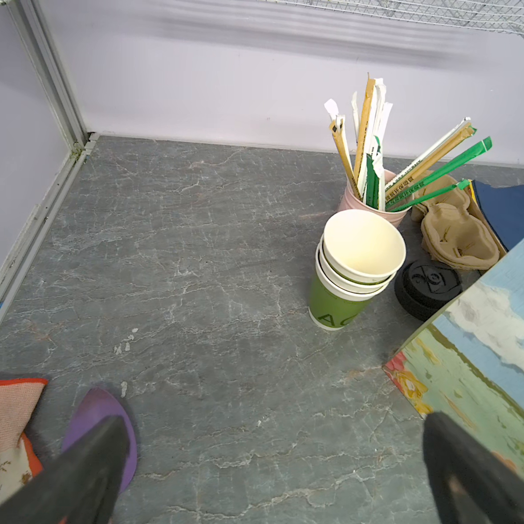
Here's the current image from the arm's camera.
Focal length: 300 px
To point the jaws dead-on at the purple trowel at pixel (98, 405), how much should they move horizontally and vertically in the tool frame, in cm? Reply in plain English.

You'd move 18.0 cm left and 18.4 cm down.

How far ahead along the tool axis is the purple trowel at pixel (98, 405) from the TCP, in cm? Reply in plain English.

16.6 cm along the approach axis.

